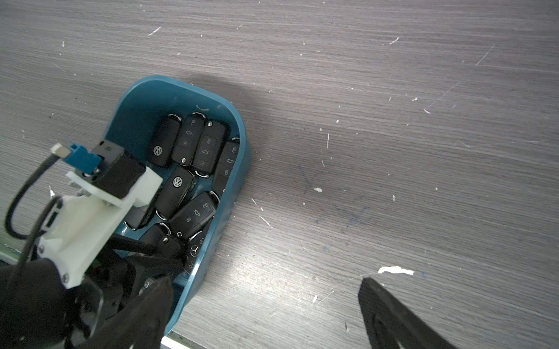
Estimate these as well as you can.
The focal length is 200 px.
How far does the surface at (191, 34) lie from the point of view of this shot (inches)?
about 11.6 in
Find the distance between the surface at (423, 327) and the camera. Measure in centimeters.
about 6.3 cm
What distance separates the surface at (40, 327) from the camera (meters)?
about 0.121 m
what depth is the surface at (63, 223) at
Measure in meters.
about 0.146 m
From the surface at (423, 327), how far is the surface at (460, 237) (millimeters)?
about 196 mm
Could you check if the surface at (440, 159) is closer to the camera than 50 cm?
yes
